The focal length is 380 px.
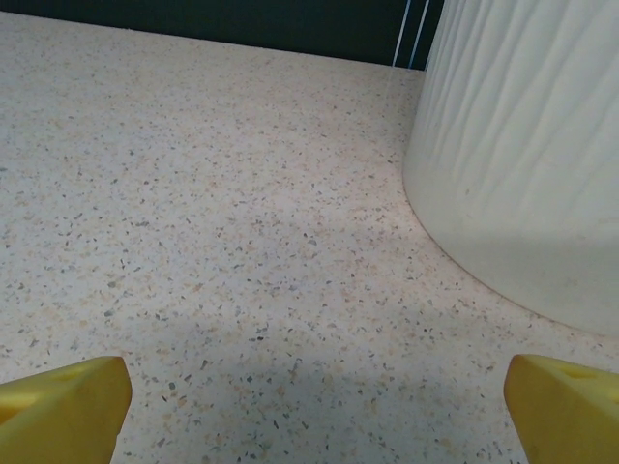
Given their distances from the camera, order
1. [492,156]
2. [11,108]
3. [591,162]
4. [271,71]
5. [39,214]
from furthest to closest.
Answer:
[271,71]
[11,108]
[39,214]
[492,156]
[591,162]

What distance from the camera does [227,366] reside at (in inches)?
6.69

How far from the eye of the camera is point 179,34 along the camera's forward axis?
42.6cm

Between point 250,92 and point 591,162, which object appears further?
point 250,92

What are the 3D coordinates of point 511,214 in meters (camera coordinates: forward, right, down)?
(0.177, 0.094, -0.010)

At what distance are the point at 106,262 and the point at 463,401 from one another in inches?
7.54

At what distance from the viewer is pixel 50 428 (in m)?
0.07

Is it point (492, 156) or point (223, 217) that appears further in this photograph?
point (223, 217)

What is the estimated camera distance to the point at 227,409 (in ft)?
0.52

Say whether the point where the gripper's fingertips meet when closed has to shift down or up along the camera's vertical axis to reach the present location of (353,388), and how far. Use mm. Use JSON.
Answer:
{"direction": "down", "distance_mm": 34}

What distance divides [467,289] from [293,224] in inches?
4.26

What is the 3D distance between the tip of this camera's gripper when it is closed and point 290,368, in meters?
0.08

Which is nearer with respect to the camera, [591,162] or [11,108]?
[591,162]

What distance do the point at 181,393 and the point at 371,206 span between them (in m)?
0.16

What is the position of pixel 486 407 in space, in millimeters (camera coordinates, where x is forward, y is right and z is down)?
(168, 79, 77)

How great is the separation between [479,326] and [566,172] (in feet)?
0.29

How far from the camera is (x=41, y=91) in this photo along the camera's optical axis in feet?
1.03

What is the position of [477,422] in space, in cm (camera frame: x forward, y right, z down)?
(16.3, 7.2, 8.2)

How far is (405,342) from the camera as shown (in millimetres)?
187

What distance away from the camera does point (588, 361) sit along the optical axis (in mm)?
190

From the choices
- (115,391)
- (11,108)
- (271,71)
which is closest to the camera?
(115,391)

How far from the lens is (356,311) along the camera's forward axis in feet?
0.65

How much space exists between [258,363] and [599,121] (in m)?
0.16

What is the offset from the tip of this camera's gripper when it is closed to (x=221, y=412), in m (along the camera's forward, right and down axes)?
(0.063, -0.038, 0.039)

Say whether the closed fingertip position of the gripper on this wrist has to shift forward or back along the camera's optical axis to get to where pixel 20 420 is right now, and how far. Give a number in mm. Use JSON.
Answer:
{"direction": "back", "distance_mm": 31}

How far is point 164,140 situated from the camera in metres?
0.28

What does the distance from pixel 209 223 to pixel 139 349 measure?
84 mm
